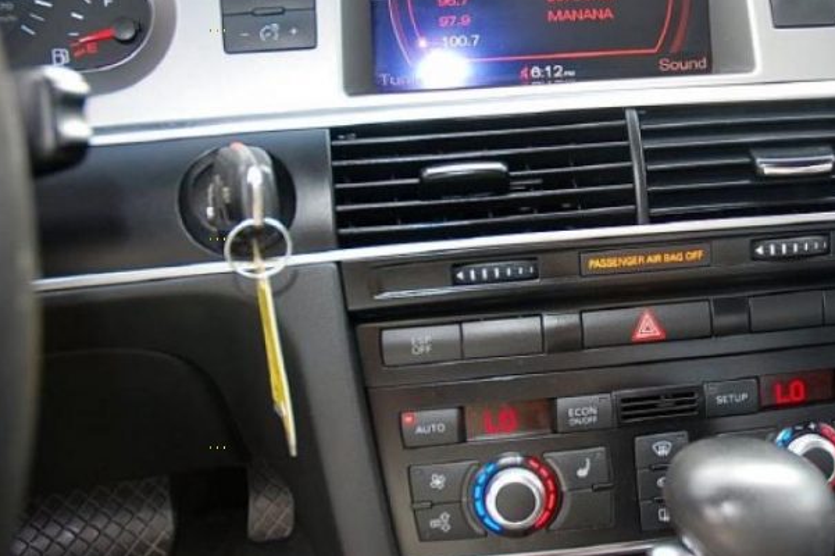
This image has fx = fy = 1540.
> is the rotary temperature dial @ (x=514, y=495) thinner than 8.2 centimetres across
Yes
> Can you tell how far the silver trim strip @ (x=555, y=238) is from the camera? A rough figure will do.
Roughly 68 centimetres
